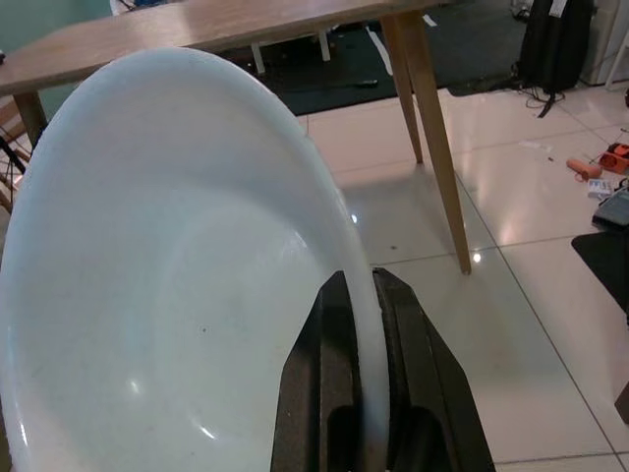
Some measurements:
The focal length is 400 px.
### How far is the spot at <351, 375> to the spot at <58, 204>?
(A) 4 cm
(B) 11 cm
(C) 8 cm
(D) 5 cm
B

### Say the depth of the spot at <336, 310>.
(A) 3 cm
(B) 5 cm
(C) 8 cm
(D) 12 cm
C

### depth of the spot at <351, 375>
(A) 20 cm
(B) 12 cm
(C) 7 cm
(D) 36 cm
C

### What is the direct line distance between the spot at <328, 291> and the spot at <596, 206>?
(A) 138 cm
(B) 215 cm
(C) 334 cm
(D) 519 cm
A

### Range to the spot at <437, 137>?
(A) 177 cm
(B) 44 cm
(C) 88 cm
C

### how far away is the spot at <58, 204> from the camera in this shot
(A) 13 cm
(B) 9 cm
A

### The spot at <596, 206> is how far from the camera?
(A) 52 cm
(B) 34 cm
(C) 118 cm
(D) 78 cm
C

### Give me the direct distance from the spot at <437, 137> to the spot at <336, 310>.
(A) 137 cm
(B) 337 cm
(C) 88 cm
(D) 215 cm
C

